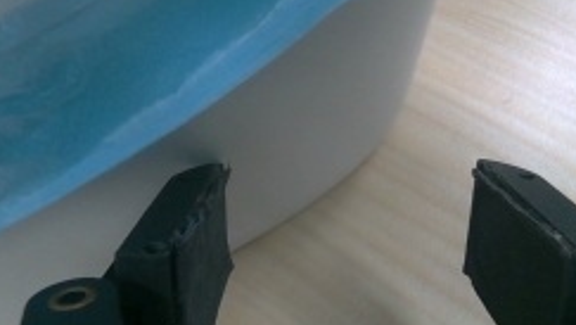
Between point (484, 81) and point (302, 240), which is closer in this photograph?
point (302, 240)

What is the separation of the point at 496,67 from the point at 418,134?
0.151ft

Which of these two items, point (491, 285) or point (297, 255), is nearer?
point (491, 285)

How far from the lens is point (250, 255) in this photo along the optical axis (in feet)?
0.474

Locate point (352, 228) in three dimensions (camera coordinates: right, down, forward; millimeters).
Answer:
(19, 19, 150)

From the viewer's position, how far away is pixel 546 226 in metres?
0.075

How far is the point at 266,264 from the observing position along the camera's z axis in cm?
14.4

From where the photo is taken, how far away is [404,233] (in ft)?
0.489

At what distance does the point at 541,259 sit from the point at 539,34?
0.152m

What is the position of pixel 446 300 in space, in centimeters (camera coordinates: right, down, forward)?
(4.3, 3.7, 13.7)

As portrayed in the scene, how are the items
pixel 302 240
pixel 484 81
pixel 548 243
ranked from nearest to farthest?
pixel 548 243
pixel 302 240
pixel 484 81

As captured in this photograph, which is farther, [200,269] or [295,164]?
[295,164]

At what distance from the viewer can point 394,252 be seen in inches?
5.73

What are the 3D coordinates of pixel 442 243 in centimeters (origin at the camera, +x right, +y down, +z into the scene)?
(4.4, 2.3, 14.7)

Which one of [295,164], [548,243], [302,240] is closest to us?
[548,243]

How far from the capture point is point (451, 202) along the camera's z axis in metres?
0.155

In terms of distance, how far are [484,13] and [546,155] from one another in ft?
0.235

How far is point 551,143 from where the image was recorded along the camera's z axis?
0.167 meters

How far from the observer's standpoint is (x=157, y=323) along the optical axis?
70 millimetres

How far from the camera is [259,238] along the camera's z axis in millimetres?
148

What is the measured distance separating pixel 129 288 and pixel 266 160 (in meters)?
0.052

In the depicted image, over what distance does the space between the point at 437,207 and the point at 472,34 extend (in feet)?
0.270

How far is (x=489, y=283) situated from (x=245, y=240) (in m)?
0.070
